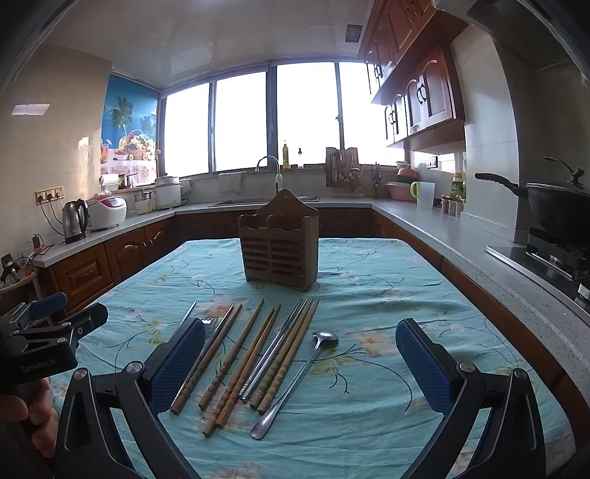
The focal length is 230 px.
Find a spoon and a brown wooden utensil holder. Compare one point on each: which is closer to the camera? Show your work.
Spoon: at (261, 428), depth ~ 15.9 cm
Brown wooden utensil holder: at (279, 237), depth ~ 41.3 cm
Depths: 15.9 < 41.3
Answer: spoon
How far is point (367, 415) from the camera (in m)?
0.168
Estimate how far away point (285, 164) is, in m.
1.878
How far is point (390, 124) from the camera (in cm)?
154.2
